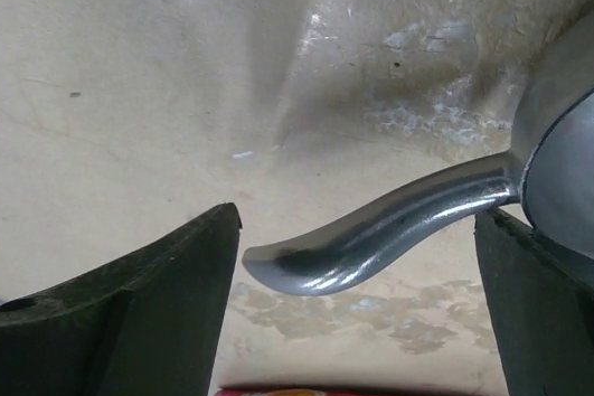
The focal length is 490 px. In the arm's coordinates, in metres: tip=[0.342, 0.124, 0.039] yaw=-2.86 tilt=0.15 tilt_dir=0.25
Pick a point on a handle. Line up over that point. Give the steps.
Handle: at (313, 265)
Spot straight below the gripper: (354, 243)
Offset right in the image ~ -0.009 m
Offset up in the image ~ 0.007 m (measured parallel to the ground, though from here the point appears below the landing spot)
Image right, in the arm's axes = (cos(yaw), sin(yaw)) = (cos(-2.86), sin(-2.86)) = (-0.961, -0.278)
Image up, in the arm's axes = (-sin(yaw), cos(yaw)) = (0.278, -0.961)
Move = offset right * image right + offset up * image up = -0.009 * (-0.961, -0.278) + 0.007 * (0.278, -0.961) = (0.011, -0.004) m
New position = tip + move = (0.342, 0.124) + (0.011, -0.004) = (0.353, 0.120) m
Distance to move = sqrt(0.011**2 + (-0.004)**2) = 0.012 m
Lined up already (within 0.02 m)? 0.012 < 0.02, so yes
